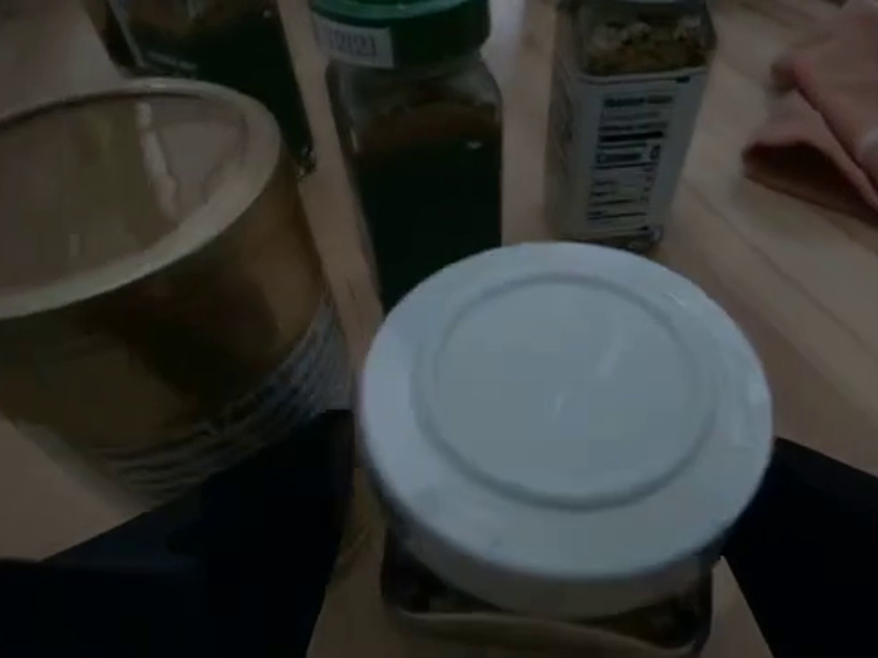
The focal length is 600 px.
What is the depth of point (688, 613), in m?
0.084
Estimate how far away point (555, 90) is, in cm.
21.3
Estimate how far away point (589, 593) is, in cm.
6.9
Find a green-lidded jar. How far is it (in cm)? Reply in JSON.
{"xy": [408, 79], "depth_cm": 14.9}
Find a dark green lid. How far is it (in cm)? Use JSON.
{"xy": [375, 33], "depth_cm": 13.7}
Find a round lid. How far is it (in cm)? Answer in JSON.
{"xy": [567, 417], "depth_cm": 7.8}
